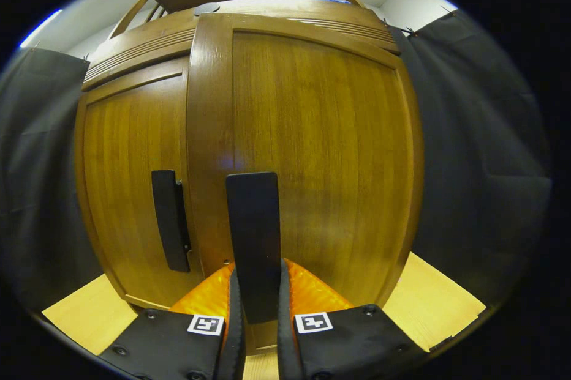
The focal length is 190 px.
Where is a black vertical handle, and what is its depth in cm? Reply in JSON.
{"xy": [253, 242], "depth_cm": 12.3}
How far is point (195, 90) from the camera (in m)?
0.144
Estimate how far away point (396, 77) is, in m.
0.187
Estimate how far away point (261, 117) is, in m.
0.170
